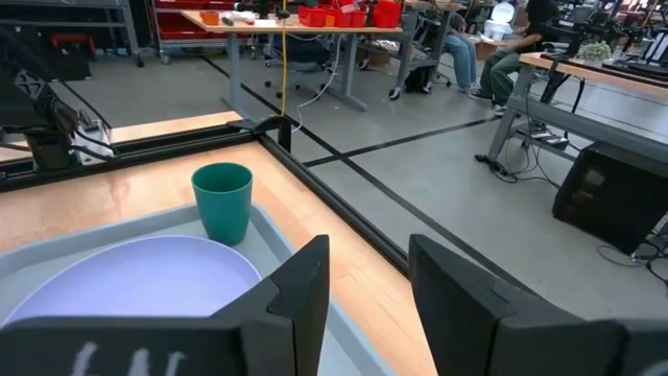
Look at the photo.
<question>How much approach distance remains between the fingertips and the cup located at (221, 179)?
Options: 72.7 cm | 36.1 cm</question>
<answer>36.1 cm</answer>
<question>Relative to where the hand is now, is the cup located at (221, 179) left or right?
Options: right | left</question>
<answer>left</answer>
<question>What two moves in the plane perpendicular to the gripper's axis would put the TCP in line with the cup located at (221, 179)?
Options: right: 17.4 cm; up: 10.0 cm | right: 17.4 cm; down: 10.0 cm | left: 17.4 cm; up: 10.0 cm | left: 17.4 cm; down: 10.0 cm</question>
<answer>left: 17.4 cm; down: 10.0 cm</answer>
